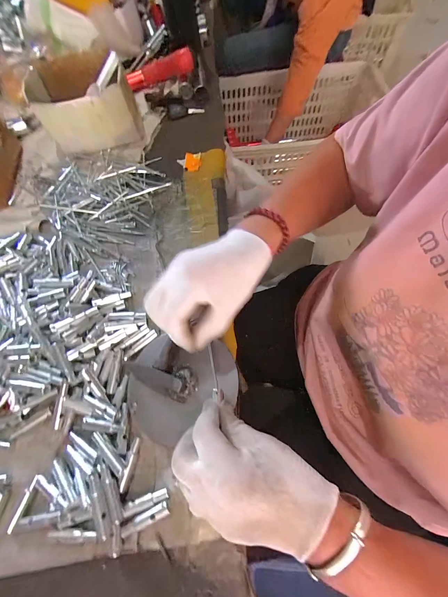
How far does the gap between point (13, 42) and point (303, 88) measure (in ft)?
3.13

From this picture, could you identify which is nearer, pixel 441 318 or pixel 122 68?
pixel 441 318

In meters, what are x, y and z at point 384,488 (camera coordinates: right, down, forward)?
(0.199, 0.235, 0.313)

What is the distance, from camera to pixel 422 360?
0.21 metres

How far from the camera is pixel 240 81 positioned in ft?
3.37

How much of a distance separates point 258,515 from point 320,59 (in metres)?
1.30

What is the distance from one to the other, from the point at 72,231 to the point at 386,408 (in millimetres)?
465

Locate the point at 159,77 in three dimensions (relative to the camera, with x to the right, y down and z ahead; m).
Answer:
(-0.140, -0.478, 0.548)

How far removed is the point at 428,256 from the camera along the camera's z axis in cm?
19.8

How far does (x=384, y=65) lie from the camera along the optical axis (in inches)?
55.53

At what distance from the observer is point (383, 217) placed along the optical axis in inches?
10.86

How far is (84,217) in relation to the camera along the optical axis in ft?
1.34

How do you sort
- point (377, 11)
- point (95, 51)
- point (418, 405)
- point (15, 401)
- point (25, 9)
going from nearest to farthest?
point (418, 405) < point (15, 401) < point (95, 51) < point (25, 9) < point (377, 11)

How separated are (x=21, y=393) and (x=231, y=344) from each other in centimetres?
24.8

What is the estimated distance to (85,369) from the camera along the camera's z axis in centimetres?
30.2

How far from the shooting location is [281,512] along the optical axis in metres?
0.19

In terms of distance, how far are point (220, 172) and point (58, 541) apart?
0.51 meters

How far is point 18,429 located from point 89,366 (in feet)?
0.34

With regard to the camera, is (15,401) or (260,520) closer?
(260,520)

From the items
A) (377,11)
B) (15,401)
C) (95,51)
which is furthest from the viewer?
(377,11)

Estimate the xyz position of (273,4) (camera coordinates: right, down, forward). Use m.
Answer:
(0.191, -1.139, 0.981)

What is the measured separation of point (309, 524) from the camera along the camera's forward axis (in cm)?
18.3

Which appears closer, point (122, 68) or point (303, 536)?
point (303, 536)
